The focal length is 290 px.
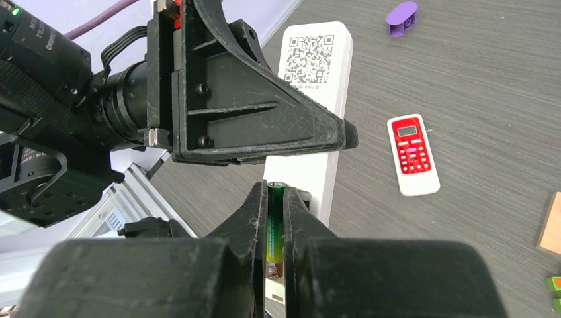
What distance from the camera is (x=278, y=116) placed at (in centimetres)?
14.5

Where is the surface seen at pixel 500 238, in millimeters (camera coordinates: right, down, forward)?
(279, 100, 362)

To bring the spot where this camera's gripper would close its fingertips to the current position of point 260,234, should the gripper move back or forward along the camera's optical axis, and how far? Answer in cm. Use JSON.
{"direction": "back", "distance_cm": 6.5}

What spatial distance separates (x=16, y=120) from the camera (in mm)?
180

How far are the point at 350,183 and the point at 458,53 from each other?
29.9 cm

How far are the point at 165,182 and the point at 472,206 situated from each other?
22.23 inches

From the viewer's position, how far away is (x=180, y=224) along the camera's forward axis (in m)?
0.555

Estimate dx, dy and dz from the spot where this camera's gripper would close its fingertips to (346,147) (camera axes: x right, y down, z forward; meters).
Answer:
(0.037, -0.024, 0.004)

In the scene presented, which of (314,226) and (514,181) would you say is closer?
(314,226)

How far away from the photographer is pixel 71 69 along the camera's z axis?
0.179 m

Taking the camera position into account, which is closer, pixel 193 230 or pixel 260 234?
pixel 260 234

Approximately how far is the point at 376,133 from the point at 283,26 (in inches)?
15.27

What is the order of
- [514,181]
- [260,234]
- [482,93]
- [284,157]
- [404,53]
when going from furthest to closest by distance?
[404,53], [482,93], [514,181], [284,157], [260,234]

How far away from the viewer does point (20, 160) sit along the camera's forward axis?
215 mm

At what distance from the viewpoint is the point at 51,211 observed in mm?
230

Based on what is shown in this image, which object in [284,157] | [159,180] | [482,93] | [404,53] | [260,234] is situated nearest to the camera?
[260,234]

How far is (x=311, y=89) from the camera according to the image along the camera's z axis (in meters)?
0.150

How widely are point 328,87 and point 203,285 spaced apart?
0.426 ft

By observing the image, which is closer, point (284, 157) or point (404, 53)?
point (284, 157)

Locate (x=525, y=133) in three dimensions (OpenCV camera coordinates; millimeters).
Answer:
(346, -38, 403)

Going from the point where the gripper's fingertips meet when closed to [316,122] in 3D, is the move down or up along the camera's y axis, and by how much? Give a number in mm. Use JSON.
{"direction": "up", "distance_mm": 35}

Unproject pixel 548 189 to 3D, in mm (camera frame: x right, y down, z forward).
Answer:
(344, 38, 366)

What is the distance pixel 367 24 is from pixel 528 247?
48.3 centimetres

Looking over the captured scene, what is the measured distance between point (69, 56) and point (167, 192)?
0.461 meters

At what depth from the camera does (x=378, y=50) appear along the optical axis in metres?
0.562

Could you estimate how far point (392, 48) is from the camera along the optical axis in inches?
21.70

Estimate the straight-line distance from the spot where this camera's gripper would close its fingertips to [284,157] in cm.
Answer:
1.9
